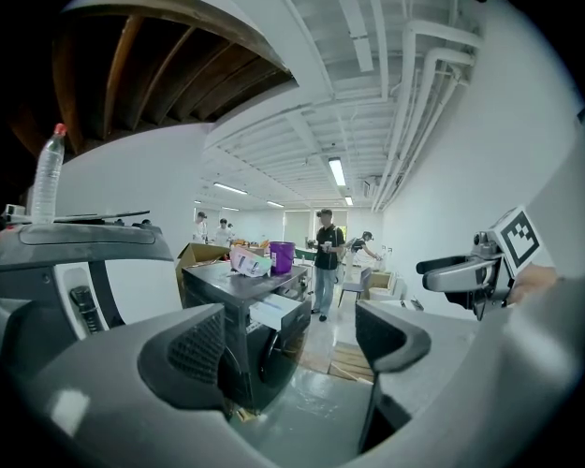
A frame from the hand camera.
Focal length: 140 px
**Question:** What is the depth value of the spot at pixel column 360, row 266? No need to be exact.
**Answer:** Approx. 454 centimeters.

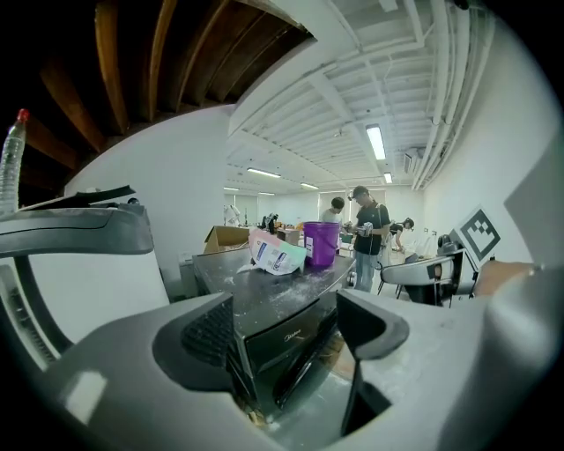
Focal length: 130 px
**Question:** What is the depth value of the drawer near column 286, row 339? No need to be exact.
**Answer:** Approx. 23 centimeters.

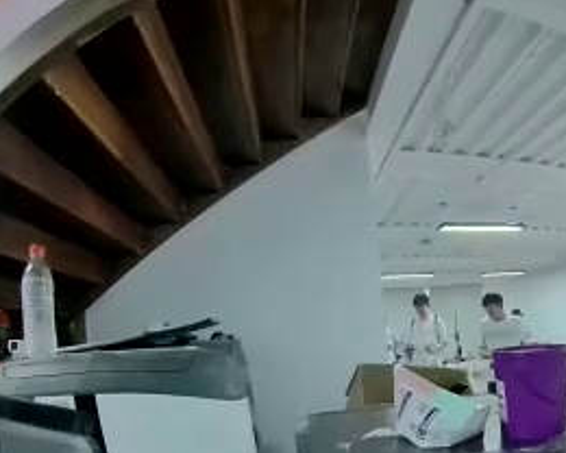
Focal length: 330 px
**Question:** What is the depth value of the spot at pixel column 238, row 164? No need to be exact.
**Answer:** Approx. 199 centimeters.

